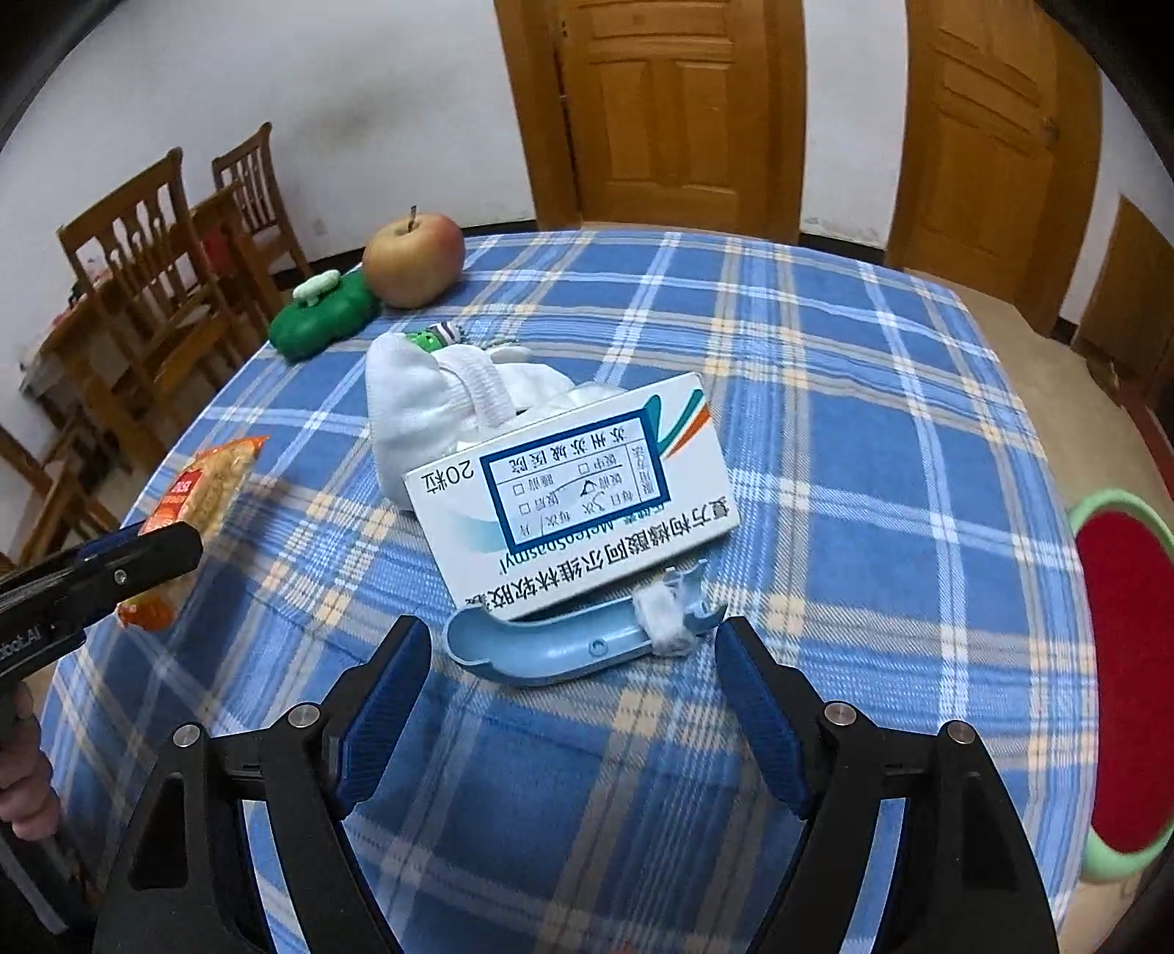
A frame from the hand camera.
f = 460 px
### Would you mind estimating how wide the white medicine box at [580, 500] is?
49 mm.

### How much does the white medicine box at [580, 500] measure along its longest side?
87 mm.

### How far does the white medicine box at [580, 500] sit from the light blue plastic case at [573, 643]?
40 mm.

